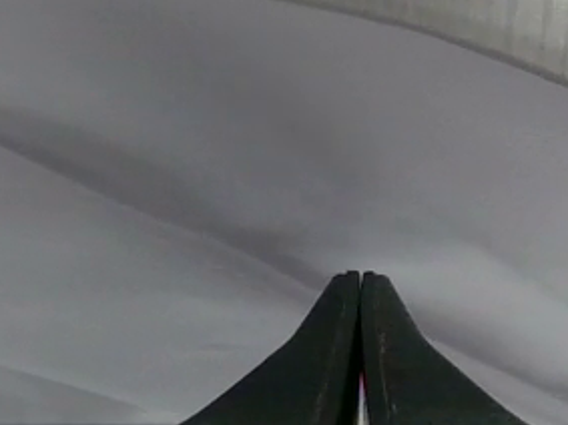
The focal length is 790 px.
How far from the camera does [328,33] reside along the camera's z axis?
15.6cm

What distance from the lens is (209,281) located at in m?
0.181

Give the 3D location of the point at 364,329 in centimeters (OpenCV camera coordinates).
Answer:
(1.2, 1.7, 11.4)

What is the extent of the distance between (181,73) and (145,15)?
13mm

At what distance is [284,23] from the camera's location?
156 mm

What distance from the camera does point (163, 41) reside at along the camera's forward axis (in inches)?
6.28

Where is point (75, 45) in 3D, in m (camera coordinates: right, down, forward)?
(-0.041, -0.033, 0.161)

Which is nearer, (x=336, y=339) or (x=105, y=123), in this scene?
(x=336, y=339)

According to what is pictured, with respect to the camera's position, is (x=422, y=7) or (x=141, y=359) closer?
(x=422, y=7)

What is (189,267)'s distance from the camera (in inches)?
7.11

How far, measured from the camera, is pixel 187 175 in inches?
6.76

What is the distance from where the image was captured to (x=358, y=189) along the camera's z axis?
0.170m

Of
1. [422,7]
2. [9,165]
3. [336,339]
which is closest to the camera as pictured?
[336,339]

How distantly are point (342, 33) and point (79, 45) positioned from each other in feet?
0.172

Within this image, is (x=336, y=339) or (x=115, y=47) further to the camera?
(x=115, y=47)

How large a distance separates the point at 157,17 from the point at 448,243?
0.257 feet

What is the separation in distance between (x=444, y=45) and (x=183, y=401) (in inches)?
4.07

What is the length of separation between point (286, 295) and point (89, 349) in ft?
0.158

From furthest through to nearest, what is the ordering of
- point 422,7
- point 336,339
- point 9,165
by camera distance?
point 9,165
point 422,7
point 336,339

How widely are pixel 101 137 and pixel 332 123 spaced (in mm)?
48

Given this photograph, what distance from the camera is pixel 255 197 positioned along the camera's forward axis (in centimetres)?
17.3

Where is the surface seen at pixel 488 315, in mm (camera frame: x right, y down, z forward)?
(48, 24, 181)

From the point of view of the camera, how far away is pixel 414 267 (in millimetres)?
177
